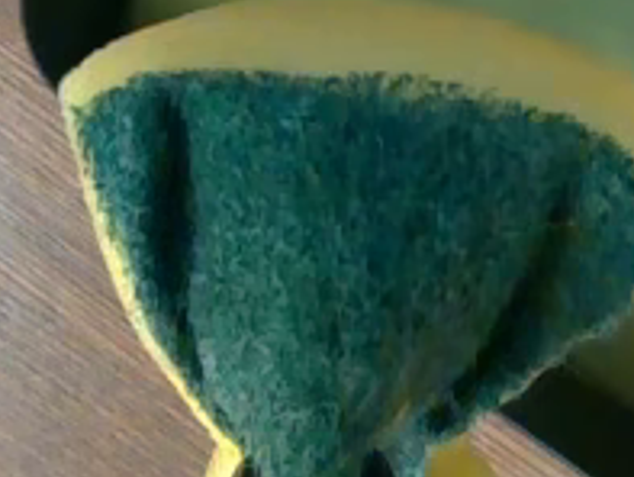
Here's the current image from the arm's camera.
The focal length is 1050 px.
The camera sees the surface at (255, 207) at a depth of 8.8 cm.
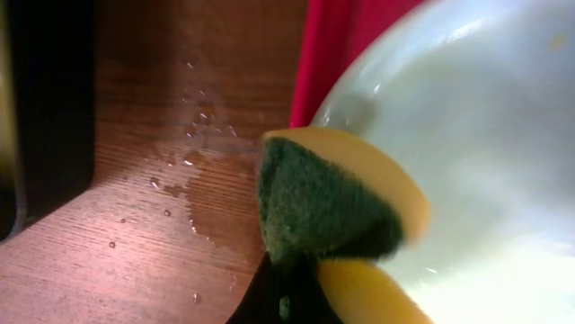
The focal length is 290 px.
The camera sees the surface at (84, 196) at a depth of 16.2 cm.
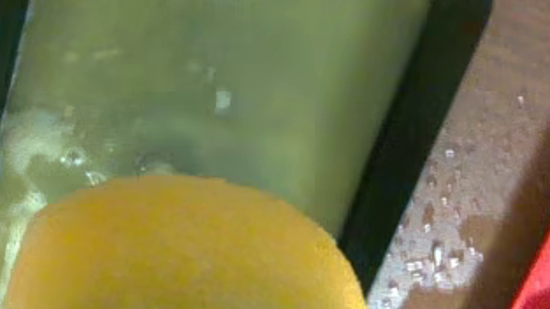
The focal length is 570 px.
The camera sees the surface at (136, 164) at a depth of 26.6 cm.
